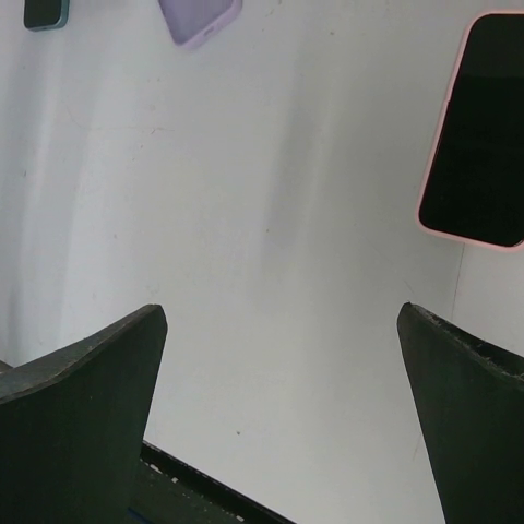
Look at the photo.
After spinning the image half a turn, is the pink-rimmed phone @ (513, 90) on the left-hand side?
(1) yes (2) no
1

Which side of the gripper, from the camera's view, would a correct description put the pink-rimmed phone on, right or left?
(1) left (2) right
2

